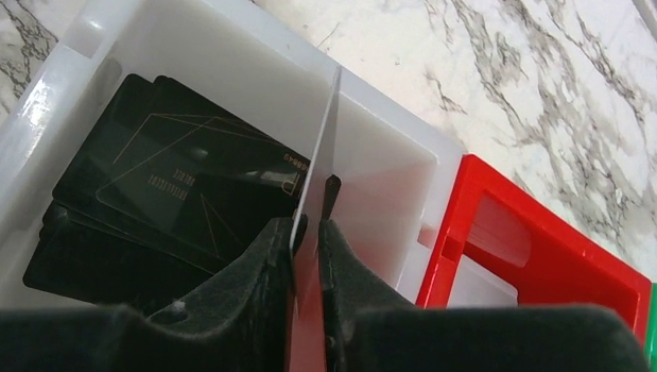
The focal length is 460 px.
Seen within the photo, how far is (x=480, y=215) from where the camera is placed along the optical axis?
0.585 feet

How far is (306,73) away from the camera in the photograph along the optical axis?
136mm

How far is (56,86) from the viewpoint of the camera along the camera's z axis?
0.104 m

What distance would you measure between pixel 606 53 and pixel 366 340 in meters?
0.388

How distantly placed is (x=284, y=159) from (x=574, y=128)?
228mm

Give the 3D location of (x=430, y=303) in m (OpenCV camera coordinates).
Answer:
(0.032, 0.037, 0.147)

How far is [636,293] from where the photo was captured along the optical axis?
0.651 ft

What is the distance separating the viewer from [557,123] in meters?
0.308

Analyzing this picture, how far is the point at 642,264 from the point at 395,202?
0.906 ft

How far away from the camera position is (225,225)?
17.6 cm

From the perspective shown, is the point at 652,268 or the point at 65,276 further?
the point at 652,268

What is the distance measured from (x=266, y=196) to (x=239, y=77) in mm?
53

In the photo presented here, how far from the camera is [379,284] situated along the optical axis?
0.298 feet

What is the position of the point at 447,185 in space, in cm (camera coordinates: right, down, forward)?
(4.0, 0.0, 15.5)

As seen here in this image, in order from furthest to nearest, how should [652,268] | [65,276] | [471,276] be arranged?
[652,268] > [471,276] > [65,276]

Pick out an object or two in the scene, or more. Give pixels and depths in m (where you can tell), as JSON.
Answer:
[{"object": "white bin", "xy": [135, 7], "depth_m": 0.113}, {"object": "red bin", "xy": [506, 219], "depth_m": 0.174}, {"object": "thin credit card", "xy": [324, 140]}]

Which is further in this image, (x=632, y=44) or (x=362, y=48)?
(x=632, y=44)

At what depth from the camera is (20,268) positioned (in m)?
0.152
